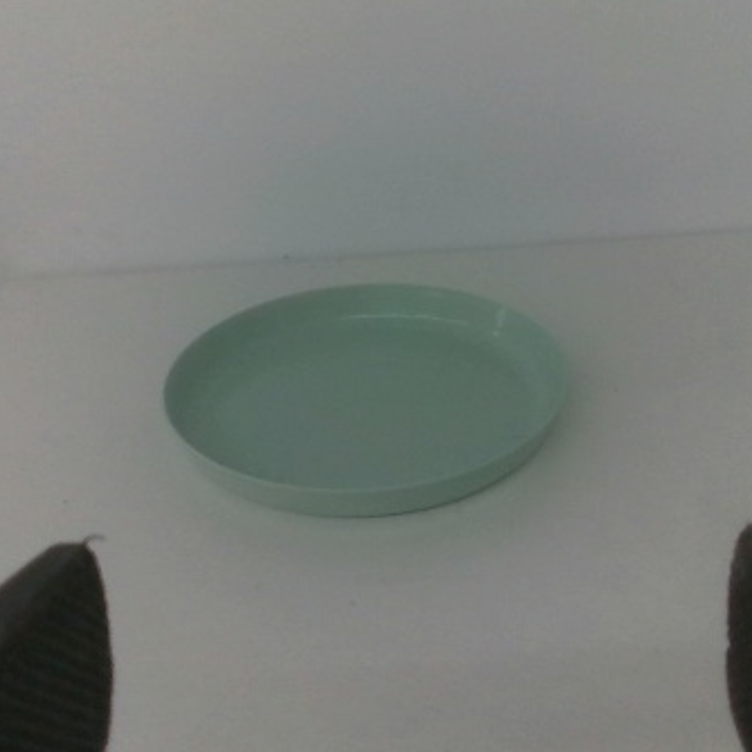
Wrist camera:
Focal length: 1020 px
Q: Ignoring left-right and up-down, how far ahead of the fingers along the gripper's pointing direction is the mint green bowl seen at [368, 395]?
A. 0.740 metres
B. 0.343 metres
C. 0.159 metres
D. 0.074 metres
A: B
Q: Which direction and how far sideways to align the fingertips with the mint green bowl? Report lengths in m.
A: 0.011 metres to the left
